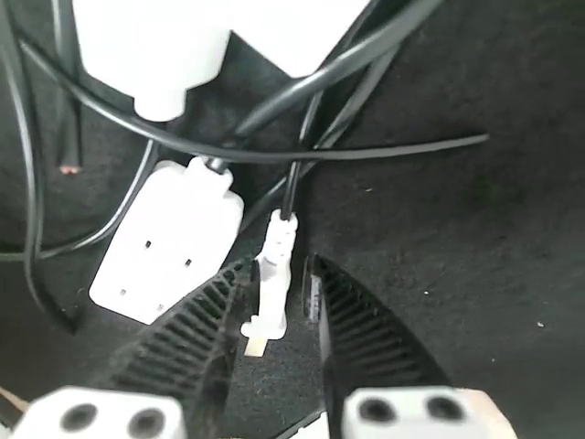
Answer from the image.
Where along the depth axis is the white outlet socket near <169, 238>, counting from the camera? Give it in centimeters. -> Somewhere near 11.5 cm.
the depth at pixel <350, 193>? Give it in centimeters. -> The camera is 12.6 cm from pixel <350, 193>.
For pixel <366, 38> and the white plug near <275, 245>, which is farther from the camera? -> It would be the white plug near <275, 245>.
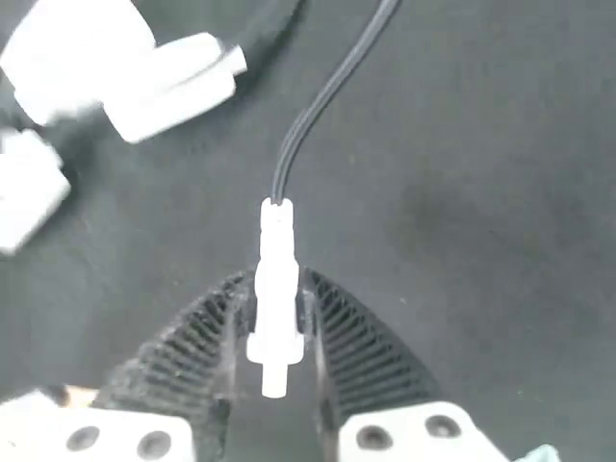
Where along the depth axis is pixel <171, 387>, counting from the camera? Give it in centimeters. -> Somewhere near 8.5 cm.
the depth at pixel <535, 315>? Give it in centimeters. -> The camera is 25.0 cm from pixel <535, 315>.
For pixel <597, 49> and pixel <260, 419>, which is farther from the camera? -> It would be pixel <260, 419>.
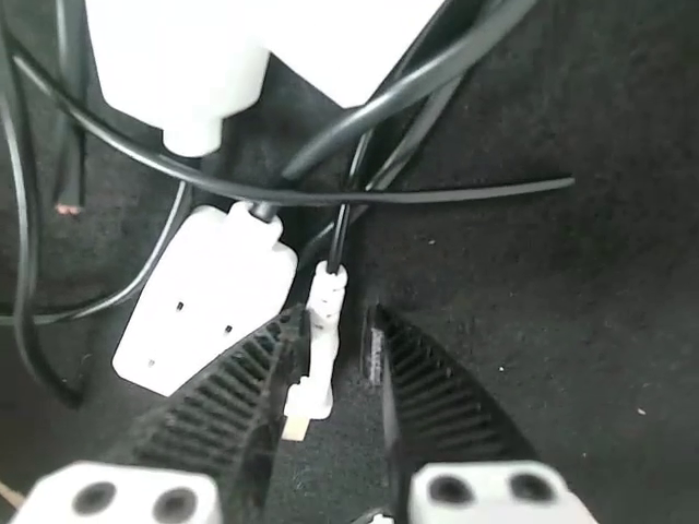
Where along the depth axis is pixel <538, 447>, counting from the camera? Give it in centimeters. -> Somewhere near 15.8 cm.
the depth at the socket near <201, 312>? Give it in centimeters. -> The camera is 12.1 cm from the socket near <201, 312>.
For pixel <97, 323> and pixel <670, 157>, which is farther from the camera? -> It would be pixel <97, 323>.
